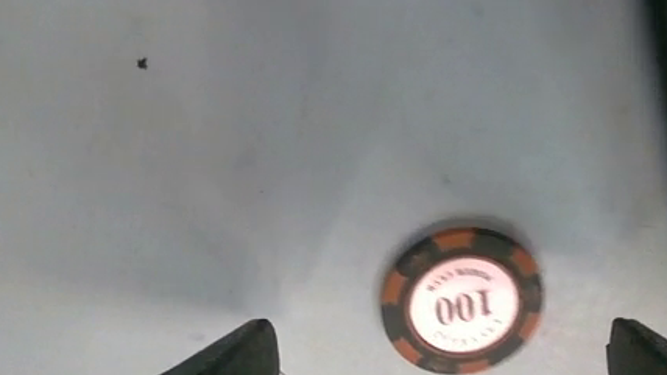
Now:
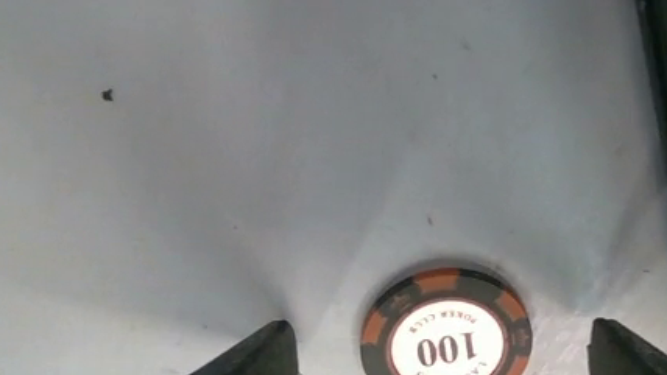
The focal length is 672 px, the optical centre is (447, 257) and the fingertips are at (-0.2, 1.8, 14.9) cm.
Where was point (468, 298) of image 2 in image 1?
[483, 255]
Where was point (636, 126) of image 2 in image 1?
[638, 84]
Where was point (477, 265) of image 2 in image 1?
[491, 224]
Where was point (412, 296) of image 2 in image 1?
[430, 254]
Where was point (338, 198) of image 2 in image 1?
[358, 161]
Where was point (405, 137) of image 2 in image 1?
[422, 100]
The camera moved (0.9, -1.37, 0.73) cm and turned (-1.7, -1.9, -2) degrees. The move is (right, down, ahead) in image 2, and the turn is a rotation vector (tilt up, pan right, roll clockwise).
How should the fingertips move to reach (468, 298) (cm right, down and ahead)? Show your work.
Match in image 1: (483, 255)
Lens distortion: small
Without the rotation = (483, 255) rotated by (1.7, 1.9, 2) degrees = (506, 237)
Disparity in y = 237 - 298 = -61 px
Pixels from centre = 237 - 257 = -20 px
Depth = (focal length × move down - pixels from centre × move ahead) / disparity = (672 × (-1.37) - (-20) × 0.73) / (-61) = (-920.64 - (-14.6)) / (-61) = -906.04 / (-61) = 14.9 cm
Right of the camera = (x - centre x) × depth / focal length = (468 - 447) × 14.9 / 672 = 0.5 cm
Down from the camera = (y - centre y) × depth / focal length = (298 - 257) × 14.9 / 672 = 0.9 cm
From the fingertips = (right, down, depth) - fingertips = (0.5, 0.9, 14.9) - (-0.2, 1.8, 14.9) = (0.7, -0.9, 0.0) cm
Between the fingers? maybe
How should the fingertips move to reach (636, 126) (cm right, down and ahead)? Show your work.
Match in image 1: (638, 84)
Lens distortion: small
Without the rotation = (638, 84) rotated by (1.7, 1.9, 2) degrees = (670, 68)
Disparity in y = 68 - 126 = -58 px
Pixels from centre = 68 - 257 = -189 px
Depth = (focal length × move down - pixels from centre × move ahead) / disparity = (672 × (-1.37) - (-189) × 0.73) / (-58) = (-920.64 - (-137.97)) / (-58) = -782.67 / (-58) = 13.5 cm
Right of the camera = (x - centre x) × depth / focal length = (636 - 447) × 13.5 / 672 = 3.8 cm
Down from the camera = (y - centre y) × depth / focal length = (126 - 257) × 13.5 / 672 = -2.6 cm
From the fingertips = (right, down, depth) - fingertips = (3.8, -2.6, 13.5) - (-0.2, 1.8, 14.9) = (4.0, -4.4, -1.4) cm
Between the fingers? no
